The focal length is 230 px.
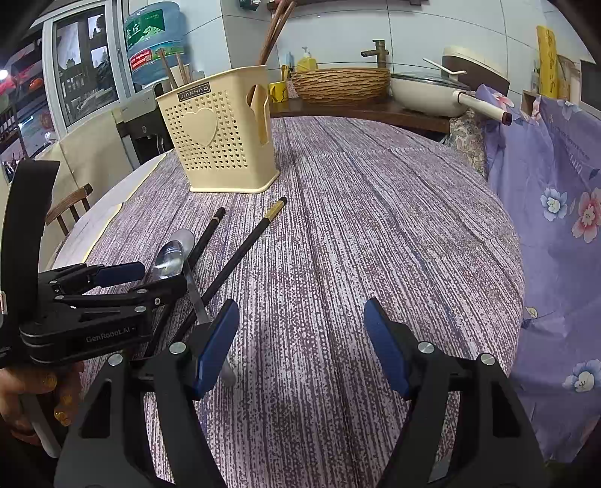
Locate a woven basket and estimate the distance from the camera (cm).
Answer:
[340, 85], 61.5 cm

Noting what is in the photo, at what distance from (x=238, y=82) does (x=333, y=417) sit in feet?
0.927

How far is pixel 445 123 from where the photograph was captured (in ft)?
1.721

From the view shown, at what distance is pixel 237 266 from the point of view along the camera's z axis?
191 mm

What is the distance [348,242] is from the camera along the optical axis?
7.77 inches

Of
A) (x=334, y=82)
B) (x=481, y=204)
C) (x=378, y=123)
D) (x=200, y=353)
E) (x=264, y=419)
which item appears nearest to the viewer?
(x=200, y=353)

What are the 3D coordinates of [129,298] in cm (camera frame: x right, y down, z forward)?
(-10.3, 3.4, 10.8)

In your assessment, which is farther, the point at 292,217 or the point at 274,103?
the point at 274,103

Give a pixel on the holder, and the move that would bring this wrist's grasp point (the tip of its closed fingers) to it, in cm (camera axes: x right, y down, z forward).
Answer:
[222, 131], offset (-9.2, -16.3, 10.4)

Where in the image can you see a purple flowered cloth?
[556,195]

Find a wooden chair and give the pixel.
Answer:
[71, 205]

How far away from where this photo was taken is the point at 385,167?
295 millimetres

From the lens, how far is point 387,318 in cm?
9.3

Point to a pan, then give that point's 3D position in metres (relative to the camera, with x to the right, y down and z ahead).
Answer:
[432, 94], at (0.375, -0.423, 0.480)

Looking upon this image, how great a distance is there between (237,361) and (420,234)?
0.183 meters

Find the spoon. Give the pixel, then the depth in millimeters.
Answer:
(169, 257), 177 millimeters

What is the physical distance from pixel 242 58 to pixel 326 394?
1.106 m

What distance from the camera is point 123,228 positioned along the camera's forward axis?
272 mm

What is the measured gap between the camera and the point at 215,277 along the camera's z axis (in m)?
0.184

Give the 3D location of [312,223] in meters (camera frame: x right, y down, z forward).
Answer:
(0.011, -0.018, 0.223)

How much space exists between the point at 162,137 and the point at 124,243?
2.376 feet

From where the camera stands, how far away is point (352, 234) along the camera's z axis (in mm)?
204

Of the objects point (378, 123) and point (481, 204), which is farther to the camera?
point (378, 123)
